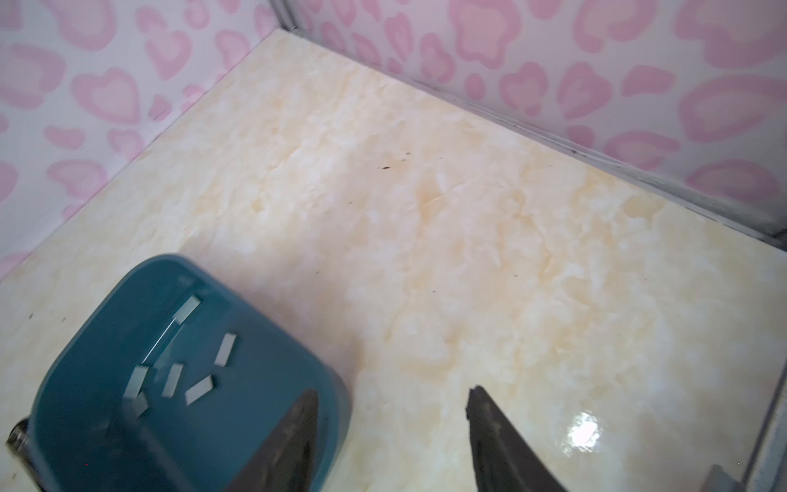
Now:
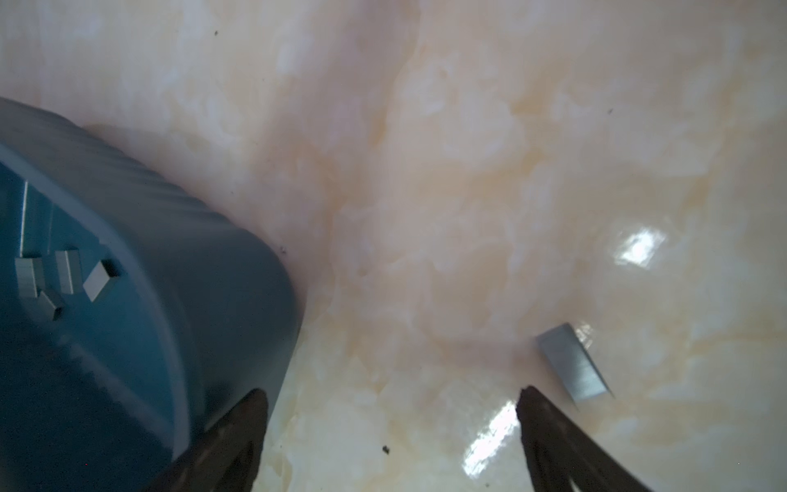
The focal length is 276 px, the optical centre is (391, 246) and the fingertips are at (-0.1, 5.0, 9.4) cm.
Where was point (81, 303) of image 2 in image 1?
[172, 406]
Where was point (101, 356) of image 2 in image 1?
[171, 451]
